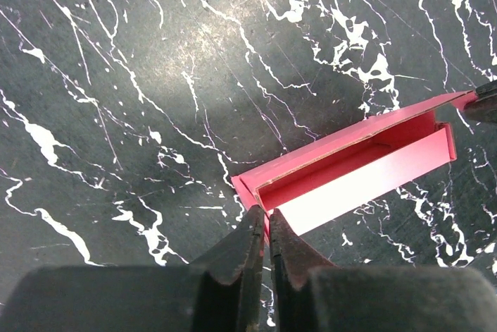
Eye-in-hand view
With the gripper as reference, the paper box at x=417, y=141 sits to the right.
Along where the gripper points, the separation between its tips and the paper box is 4.4 centimetres.
